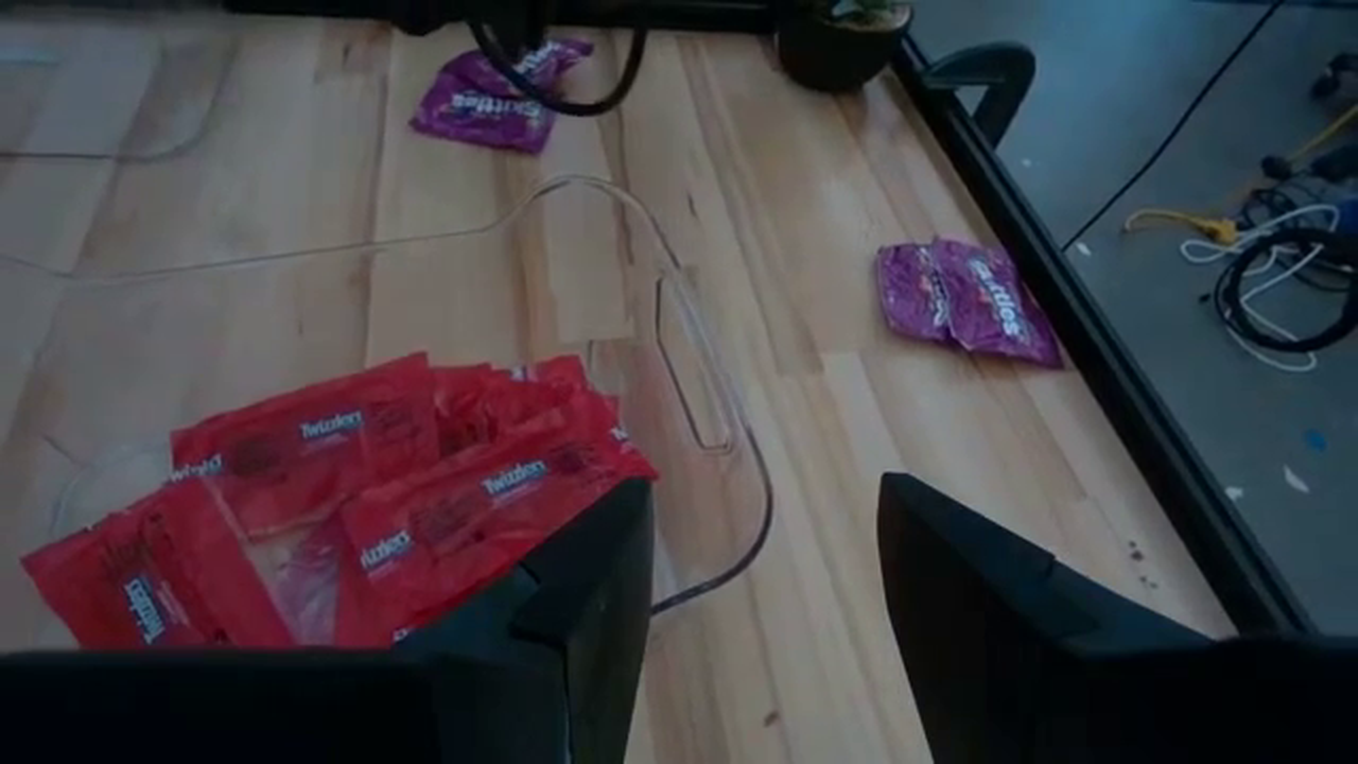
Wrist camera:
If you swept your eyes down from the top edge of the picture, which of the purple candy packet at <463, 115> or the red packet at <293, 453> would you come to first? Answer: The purple candy packet
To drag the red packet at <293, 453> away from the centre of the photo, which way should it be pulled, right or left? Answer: Left
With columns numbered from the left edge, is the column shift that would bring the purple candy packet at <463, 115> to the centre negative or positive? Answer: Positive
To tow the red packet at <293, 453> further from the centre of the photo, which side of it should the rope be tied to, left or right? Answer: Left
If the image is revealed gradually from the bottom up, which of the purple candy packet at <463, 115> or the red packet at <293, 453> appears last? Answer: The purple candy packet
